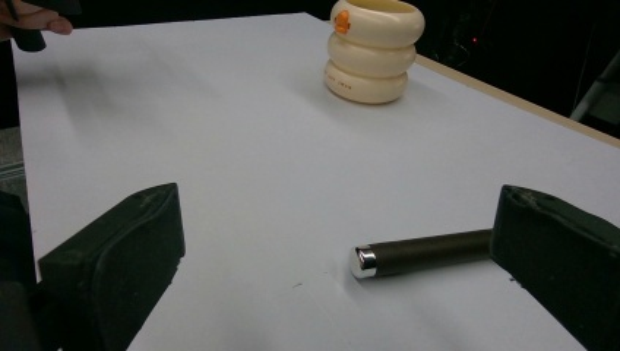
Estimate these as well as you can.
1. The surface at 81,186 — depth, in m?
0.231 m.
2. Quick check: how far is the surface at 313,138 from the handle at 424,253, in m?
0.158 m.
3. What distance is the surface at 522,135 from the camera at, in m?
0.350 m.
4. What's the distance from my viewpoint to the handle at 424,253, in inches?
7.5 in.
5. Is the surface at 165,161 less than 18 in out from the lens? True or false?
True.
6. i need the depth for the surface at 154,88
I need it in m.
0.359 m.
